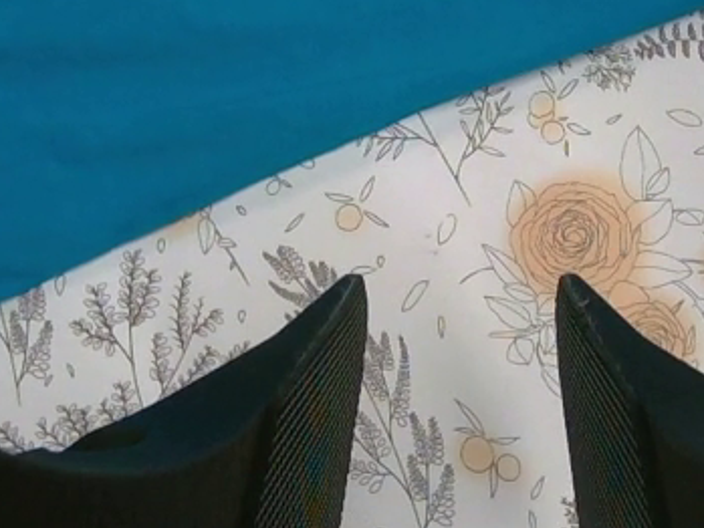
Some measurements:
How much approach distance remains between the fingertips and the cloth at (158,11)?
(1) 23.1 cm
(2) 36.2 cm
(3) 14.7 cm
(4) 9.4 cm
-> (3) 14.7 cm
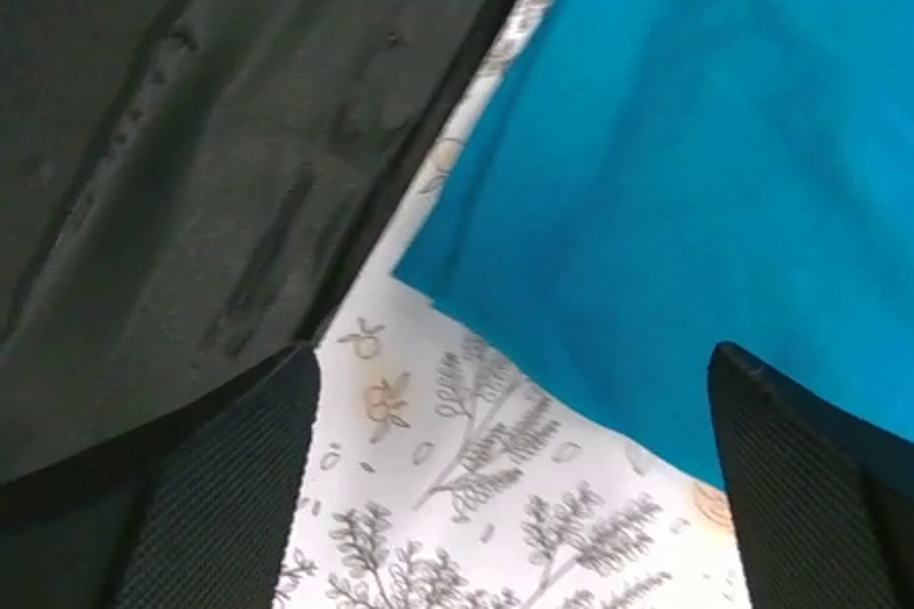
How much approach distance remains between the fingertips and the cloth at (840,139)?
(1) 1.9 cm
(2) 7.3 cm
(3) 3.7 cm
-> (2) 7.3 cm
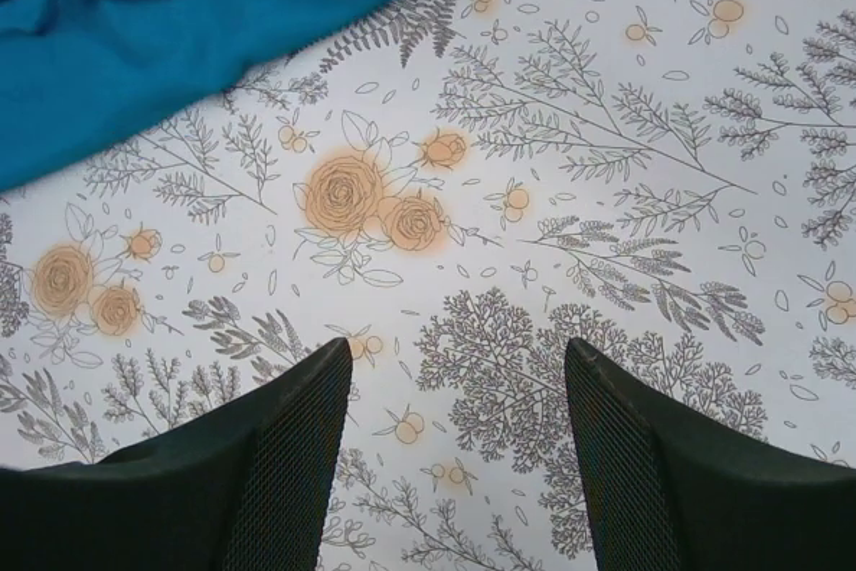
How much approach distance remains between the fingertips and the cloth at (130,23)?
(1) 23.7 cm
(2) 13.5 cm
(3) 41.6 cm
(4) 73.1 cm
-> (1) 23.7 cm
